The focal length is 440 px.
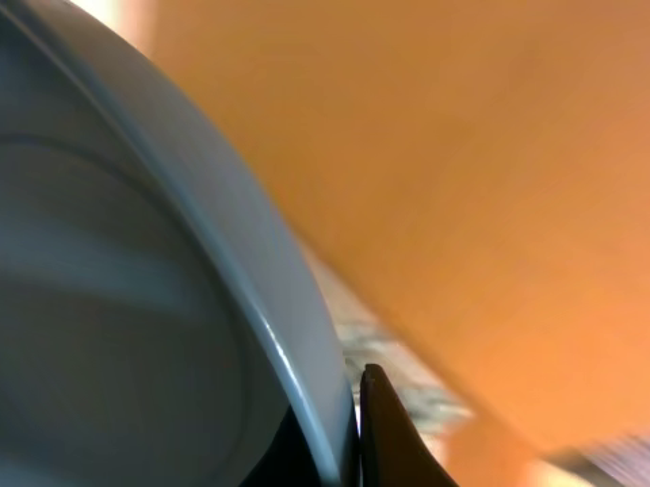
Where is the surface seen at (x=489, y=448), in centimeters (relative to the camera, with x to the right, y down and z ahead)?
(21.5, 26.8, 56.0)

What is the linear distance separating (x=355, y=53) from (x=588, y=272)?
0.317m

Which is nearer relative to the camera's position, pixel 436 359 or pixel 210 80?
pixel 210 80

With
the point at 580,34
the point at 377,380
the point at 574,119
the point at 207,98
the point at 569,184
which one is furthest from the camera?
the point at 207,98

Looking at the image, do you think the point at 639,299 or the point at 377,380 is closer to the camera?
the point at 377,380

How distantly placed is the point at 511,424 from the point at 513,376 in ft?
0.321

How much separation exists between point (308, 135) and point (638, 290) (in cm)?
38.2

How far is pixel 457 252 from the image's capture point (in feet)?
1.623

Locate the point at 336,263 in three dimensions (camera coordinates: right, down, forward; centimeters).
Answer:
(1.7, 2.7, 60.8)

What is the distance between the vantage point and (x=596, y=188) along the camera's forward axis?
14.78 inches

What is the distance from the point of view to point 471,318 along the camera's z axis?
53.3 cm

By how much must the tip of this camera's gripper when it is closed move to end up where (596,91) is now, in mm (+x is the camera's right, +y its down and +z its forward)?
(213, -156, 243)

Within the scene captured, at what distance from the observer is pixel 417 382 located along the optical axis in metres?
0.453

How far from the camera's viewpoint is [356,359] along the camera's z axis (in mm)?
471

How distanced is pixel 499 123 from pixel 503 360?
0.305m

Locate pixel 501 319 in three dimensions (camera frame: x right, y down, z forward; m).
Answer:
(0.210, 0.091, 0.510)

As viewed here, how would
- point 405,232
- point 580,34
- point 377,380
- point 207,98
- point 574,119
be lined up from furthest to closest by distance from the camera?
1. point 207,98
2. point 405,232
3. point 574,119
4. point 580,34
5. point 377,380

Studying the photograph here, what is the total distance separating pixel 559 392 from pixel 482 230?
0.239 metres

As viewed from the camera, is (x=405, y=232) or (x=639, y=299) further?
(x=405, y=232)

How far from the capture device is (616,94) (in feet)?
1.085

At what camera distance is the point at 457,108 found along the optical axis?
1.335 feet

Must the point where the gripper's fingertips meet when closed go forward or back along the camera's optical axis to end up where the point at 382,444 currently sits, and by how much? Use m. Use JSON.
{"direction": "back", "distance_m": 0.029}

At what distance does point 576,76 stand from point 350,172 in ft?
0.829

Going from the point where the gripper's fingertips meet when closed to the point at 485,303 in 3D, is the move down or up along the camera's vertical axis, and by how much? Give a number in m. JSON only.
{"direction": "down", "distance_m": 0.037}

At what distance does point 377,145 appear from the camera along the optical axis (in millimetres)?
478

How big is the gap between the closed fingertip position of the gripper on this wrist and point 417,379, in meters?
0.385

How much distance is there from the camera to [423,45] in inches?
15.42
